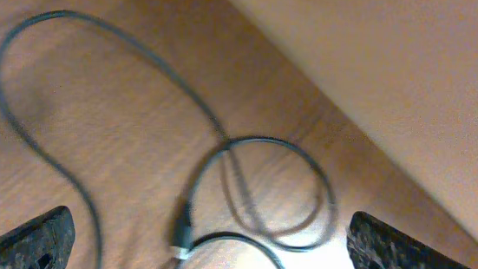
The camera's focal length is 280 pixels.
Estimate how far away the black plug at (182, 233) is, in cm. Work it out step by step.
True span ≈ 4.6 cm
Opposite edges: (182, 209), (182, 259)
Apparent span = 259 − 209 = 50 px
Depth = focal length × true span ÷ apparent span = 280 × 4.6 ÷ 50 = 25.8 cm
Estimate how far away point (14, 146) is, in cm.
27.1
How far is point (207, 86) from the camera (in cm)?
32.5
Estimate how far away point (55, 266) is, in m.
0.084
